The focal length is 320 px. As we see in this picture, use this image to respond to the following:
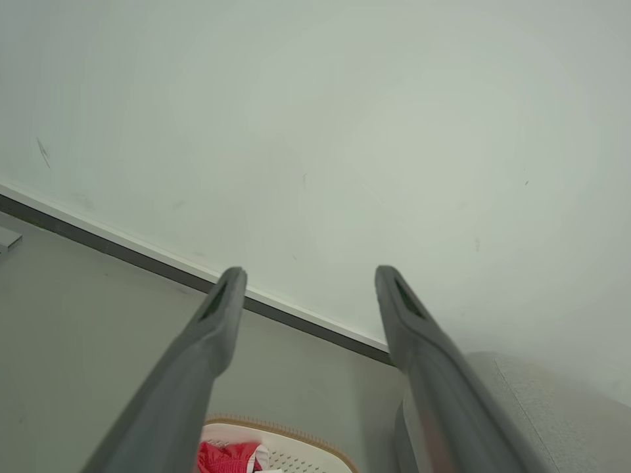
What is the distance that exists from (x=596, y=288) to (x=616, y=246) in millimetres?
129

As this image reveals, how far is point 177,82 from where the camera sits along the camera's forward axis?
564 millimetres

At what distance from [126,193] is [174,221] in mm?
110

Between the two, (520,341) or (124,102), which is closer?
(124,102)

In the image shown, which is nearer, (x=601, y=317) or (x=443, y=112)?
(x=443, y=112)

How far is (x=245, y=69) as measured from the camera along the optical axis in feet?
1.84

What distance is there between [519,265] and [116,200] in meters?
0.95

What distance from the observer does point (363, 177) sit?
670 millimetres

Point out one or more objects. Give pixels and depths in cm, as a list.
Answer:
- clothing (227, 456): 41.5 cm
- basket (302, 440): 46.2 cm

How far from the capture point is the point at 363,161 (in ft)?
2.14

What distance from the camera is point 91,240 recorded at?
69.8cm

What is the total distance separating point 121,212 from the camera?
2.223ft

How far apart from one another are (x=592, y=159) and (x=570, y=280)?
32.8 cm

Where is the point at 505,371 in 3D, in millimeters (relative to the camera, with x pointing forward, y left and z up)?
(578, -345, -246)

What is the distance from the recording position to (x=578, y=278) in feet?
2.73

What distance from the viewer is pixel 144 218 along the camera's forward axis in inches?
27.10

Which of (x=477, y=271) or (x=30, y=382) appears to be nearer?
(x=30, y=382)

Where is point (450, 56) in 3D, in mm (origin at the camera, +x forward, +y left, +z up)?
(571, -234, 313)
